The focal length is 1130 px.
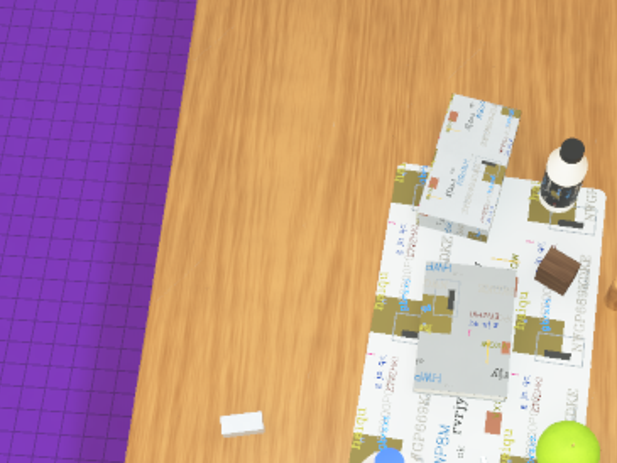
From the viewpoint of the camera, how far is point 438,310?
1.435m

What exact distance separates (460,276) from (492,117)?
227 mm

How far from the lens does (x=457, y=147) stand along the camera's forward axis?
1503 mm

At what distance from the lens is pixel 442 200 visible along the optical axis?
147.4cm

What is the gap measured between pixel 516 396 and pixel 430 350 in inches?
4.88

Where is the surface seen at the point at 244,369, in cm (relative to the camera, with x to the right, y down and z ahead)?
(-8.2, 17.6, 145.0)

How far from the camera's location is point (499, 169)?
1486 mm

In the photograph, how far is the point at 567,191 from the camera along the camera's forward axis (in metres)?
1.442

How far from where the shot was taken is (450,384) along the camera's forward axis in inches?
54.95

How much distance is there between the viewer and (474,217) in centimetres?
146.2

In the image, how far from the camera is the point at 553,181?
56.37 inches

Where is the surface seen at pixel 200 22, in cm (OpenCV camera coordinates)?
(-15.3, -29.8, 165.8)

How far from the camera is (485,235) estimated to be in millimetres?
1471

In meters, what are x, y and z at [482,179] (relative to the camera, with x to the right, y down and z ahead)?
(0.229, -0.068, 1.482)
